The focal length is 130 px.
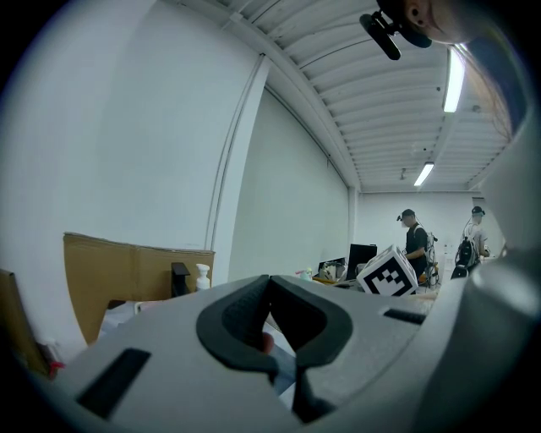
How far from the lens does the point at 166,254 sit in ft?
1.26

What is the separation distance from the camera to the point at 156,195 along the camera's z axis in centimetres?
38.8

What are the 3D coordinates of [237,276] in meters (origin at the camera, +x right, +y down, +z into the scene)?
(-0.232, 0.455, 0.849)

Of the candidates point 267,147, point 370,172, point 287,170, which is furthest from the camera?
point 370,172

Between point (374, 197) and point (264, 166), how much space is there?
4.60 metres

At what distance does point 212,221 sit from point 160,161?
0.34m

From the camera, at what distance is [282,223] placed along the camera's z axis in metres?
1.22

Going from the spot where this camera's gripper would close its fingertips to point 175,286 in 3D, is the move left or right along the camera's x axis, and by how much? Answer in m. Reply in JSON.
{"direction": "left", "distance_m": 0.303}

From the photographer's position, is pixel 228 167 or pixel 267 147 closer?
pixel 228 167

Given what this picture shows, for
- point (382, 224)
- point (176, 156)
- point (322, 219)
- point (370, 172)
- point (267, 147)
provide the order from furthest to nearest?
point (382, 224) > point (370, 172) > point (322, 219) > point (267, 147) > point (176, 156)

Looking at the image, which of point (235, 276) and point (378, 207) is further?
point (378, 207)

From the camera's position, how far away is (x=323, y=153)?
210.0cm

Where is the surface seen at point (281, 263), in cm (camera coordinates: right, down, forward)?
(10.9, 49.1, 121.1)

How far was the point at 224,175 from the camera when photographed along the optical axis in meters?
0.58

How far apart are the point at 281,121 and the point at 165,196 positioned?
1.36m

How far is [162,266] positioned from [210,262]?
0.645ft

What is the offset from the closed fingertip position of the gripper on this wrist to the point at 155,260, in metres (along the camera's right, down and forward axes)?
(-0.422, 0.114, 0.245)

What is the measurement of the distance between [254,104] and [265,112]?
0.45 m

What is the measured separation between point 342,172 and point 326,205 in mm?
1454

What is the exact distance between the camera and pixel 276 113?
3.837ft

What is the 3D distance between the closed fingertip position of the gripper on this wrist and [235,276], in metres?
0.86

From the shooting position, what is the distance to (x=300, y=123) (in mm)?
1534

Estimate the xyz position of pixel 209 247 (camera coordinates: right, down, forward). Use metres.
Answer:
(-0.273, 0.150, 0.531)

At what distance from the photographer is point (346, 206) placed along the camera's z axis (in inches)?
129.68

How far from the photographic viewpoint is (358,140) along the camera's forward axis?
205.9cm

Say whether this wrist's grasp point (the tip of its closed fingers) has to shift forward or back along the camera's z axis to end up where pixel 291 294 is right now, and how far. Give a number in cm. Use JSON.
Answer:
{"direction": "back", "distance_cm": 3.3}

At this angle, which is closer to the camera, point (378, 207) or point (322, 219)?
point (322, 219)
